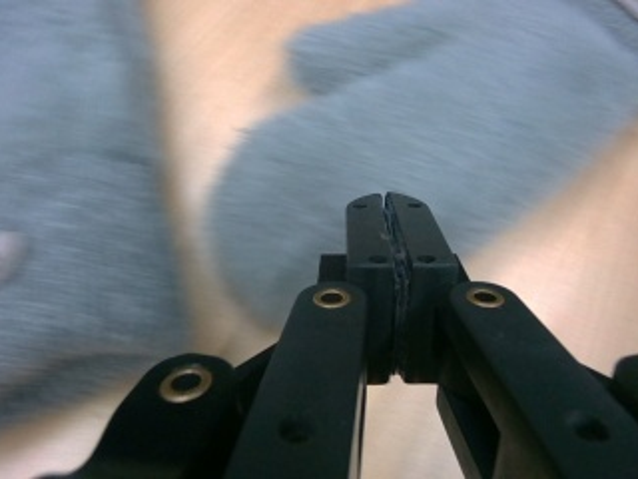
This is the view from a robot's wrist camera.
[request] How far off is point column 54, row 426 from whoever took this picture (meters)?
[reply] 0.132
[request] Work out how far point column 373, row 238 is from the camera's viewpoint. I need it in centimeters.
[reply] 9.1
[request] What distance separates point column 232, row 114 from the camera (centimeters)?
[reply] 17.7
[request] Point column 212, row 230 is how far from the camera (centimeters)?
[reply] 15.7
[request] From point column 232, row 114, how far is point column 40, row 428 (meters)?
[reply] 0.123
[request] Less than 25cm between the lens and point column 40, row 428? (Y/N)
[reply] Y.
